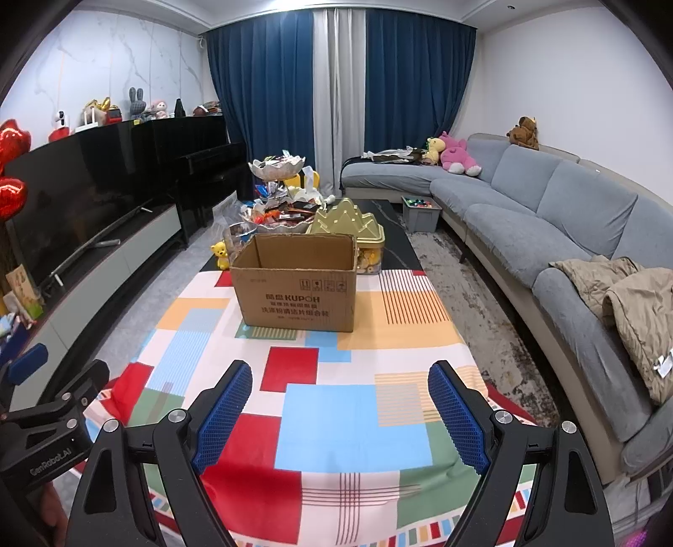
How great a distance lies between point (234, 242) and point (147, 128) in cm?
171.0

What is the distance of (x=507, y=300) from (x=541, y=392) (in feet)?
1.989

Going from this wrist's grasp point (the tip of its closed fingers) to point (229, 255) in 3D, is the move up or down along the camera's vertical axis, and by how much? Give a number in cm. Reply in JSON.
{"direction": "up", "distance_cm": 12.8}

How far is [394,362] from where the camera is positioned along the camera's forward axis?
0.458 m

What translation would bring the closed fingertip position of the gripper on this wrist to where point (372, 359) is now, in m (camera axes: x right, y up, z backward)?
(0.059, -0.093, -0.335)

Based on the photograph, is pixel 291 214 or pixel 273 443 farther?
pixel 291 214

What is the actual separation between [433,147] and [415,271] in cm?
229.5

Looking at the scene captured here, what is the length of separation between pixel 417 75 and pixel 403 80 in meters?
0.182

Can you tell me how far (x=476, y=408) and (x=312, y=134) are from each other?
2927 millimetres

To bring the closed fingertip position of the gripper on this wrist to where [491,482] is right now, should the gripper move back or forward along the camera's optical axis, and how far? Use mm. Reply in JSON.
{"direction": "back", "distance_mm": 81}

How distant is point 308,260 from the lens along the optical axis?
594 millimetres

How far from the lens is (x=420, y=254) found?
164.0 centimetres

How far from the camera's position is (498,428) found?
0.224 ft

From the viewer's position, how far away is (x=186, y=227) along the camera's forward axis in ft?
6.100

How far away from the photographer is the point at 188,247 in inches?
72.88

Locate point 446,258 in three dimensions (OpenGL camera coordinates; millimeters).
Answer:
(695, 201, -1587)

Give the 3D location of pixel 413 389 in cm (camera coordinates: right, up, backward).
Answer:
(12.5, -17.0, -40.7)

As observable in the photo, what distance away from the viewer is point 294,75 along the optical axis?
6.664 feet

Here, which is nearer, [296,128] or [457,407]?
[457,407]

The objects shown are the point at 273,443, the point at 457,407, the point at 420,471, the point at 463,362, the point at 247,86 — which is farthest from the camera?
the point at 247,86

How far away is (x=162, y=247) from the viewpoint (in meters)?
1.512

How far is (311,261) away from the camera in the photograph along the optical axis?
595 millimetres

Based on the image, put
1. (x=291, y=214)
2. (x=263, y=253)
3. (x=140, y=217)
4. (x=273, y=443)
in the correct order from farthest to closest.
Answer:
(x=140, y=217), (x=291, y=214), (x=263, y=253), (x=273, y=443)

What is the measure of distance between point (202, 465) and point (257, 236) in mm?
555

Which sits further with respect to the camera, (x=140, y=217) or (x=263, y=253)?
(x=140, y=217)

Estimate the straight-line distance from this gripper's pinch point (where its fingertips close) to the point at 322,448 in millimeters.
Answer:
276

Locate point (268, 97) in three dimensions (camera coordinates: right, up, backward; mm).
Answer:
(-771, 2055, -2135)
